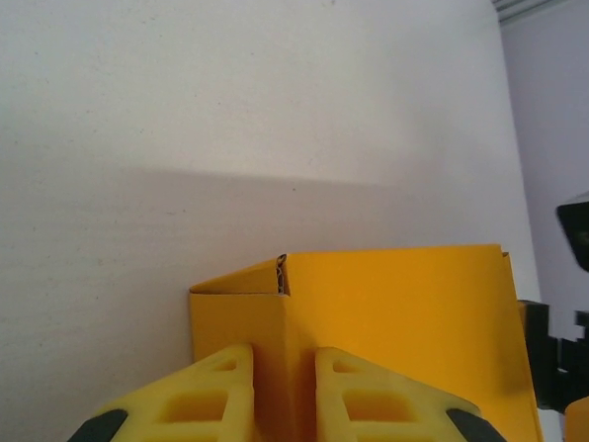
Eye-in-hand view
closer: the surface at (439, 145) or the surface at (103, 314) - The surface at (103, 314)
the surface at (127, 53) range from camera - 10.7 centimeters
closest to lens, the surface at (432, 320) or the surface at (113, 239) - The surface at (113, 239)
